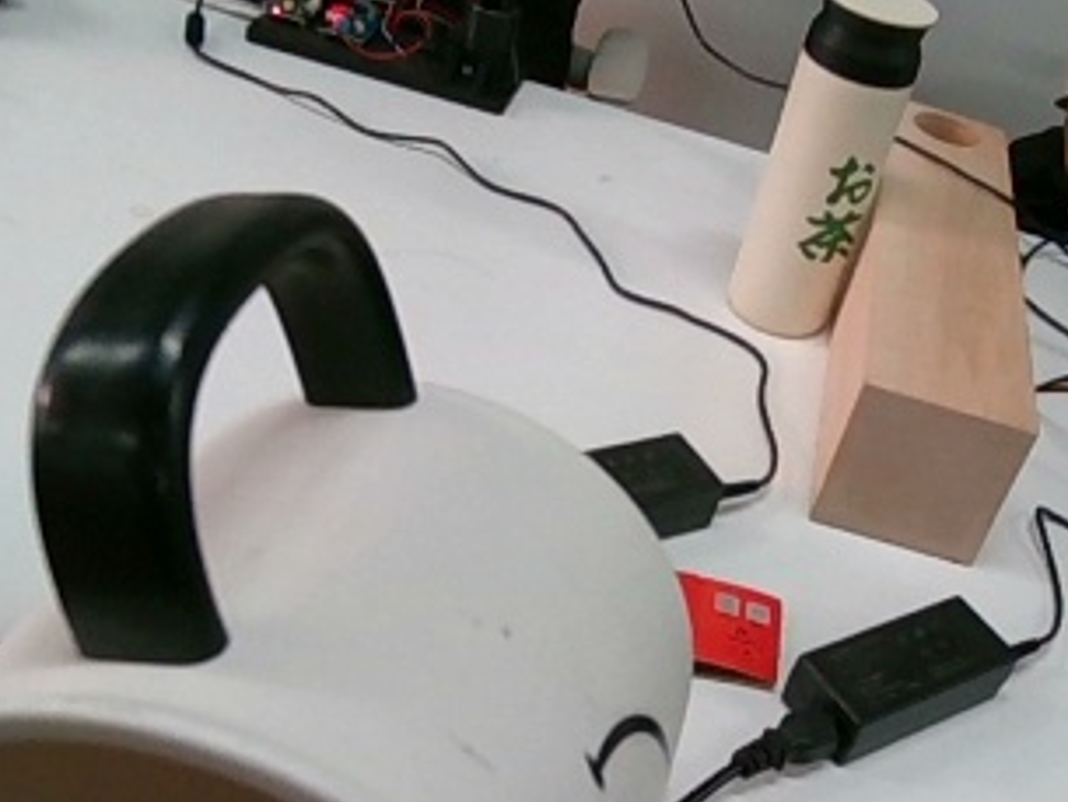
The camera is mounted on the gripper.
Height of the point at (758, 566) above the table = 0 cm
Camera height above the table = 43 cm
